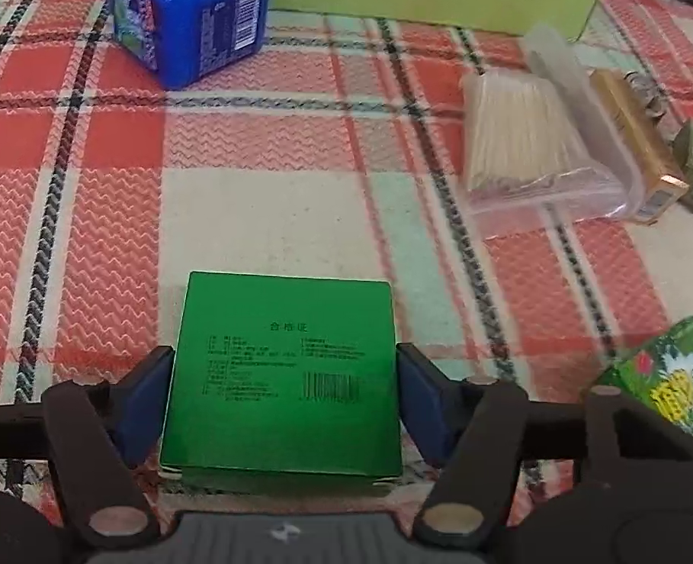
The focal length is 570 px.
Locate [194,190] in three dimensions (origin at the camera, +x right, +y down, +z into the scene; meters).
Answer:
(-0.057, -0.034, 0.207)

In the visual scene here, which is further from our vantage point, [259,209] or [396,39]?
[396,39]

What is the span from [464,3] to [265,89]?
0.140 m

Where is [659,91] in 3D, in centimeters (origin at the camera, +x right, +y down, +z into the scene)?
(22.3, -12.4, 33.6)

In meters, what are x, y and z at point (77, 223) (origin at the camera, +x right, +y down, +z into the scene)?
(-0.097, -0.019, 0.187)

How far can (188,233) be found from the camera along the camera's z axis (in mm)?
196

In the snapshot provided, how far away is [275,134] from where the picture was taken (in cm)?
23.3

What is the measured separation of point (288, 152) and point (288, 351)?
0.111 m

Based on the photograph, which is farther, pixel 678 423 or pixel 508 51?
pixel 508 51

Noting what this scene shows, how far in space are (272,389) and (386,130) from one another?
0.148 meters

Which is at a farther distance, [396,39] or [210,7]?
[396,39]

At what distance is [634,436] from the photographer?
88 mm

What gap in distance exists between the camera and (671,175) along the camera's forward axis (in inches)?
9.08

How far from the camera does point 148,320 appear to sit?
174 millimetres

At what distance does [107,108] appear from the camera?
221 millimetres

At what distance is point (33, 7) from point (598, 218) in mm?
314

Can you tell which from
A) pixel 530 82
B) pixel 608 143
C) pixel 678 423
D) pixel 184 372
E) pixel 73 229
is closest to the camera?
pixel 184 372

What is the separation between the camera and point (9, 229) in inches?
7.01

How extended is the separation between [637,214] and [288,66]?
0.185m

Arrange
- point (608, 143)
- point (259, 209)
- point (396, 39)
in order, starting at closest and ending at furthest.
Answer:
1. point (259, 209)
2. point (608, 143)
3. point (396, 39)

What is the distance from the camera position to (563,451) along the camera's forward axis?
96mm

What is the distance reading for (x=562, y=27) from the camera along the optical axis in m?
0.322

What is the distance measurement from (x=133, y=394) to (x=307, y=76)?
191 mm
